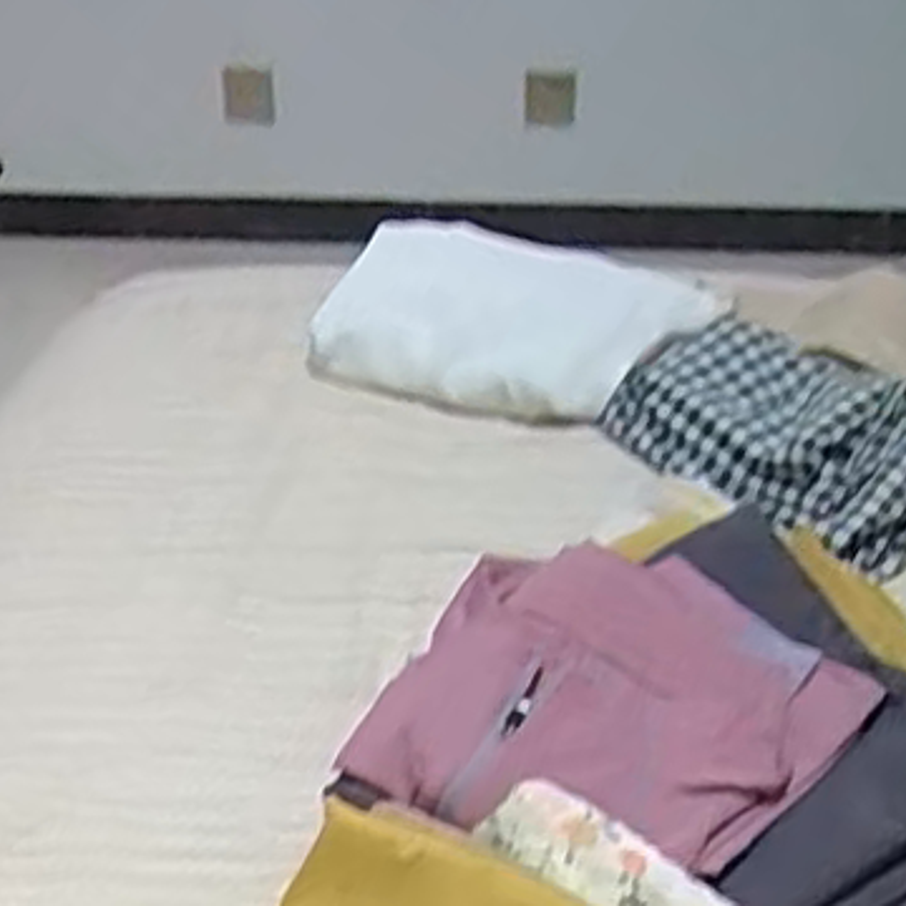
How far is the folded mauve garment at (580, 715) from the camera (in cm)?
71.4
